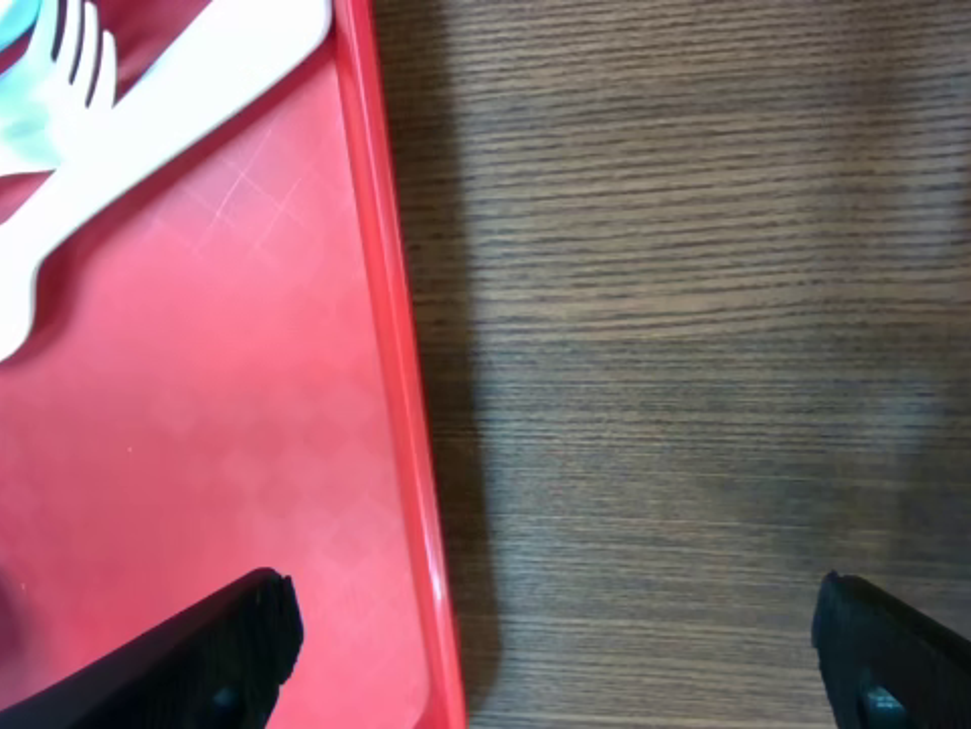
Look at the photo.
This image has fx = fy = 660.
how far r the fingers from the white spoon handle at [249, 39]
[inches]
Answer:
5.4
